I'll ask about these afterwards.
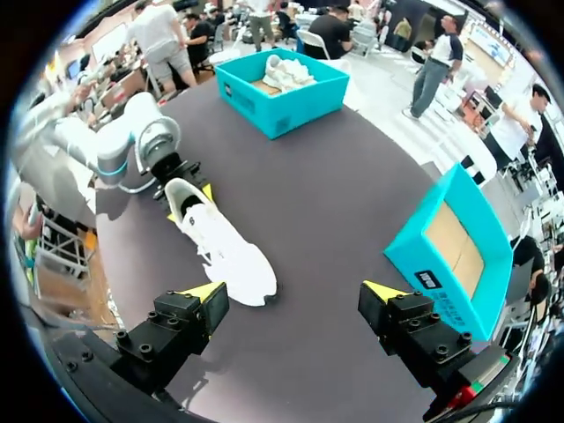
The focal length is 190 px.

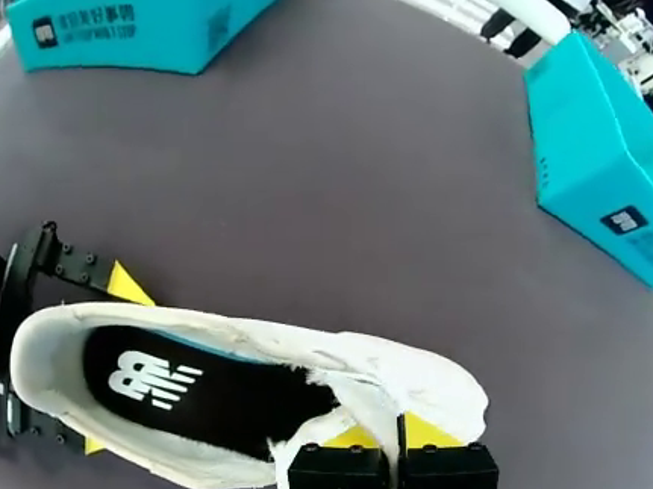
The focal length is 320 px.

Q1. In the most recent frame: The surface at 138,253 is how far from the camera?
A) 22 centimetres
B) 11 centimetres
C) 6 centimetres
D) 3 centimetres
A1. A

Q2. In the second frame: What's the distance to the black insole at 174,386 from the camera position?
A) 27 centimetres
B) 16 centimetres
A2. B

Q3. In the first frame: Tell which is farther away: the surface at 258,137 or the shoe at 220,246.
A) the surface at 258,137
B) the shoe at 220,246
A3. A

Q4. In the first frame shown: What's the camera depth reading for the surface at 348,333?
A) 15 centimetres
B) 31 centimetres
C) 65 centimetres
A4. B

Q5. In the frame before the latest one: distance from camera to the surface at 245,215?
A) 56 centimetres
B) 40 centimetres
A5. B

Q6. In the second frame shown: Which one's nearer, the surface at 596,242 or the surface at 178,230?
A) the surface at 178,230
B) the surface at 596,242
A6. A

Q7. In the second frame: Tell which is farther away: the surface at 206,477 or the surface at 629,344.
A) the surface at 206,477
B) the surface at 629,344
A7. B

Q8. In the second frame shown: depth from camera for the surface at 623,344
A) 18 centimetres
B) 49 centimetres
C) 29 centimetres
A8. C

